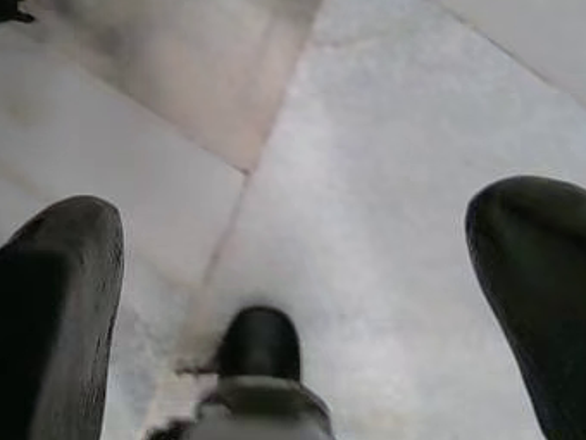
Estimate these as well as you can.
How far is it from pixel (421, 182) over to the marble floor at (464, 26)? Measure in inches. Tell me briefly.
5.5 inches
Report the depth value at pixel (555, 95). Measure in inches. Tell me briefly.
About 24.7 inches from the camera.
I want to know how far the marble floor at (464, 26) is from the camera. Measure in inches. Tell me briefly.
Somewhere near 24.6 inches.
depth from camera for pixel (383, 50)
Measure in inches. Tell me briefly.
About 24.5 inches from the camera.
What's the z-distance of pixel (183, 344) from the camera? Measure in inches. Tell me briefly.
That's 24.1 inches.
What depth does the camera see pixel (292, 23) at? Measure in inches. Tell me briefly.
About 24.4 inches from the camera.
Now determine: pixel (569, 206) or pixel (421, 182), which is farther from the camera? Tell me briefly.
That would be pixel (421, 182).
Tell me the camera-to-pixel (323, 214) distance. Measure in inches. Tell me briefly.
The depth is 24.3 inches.
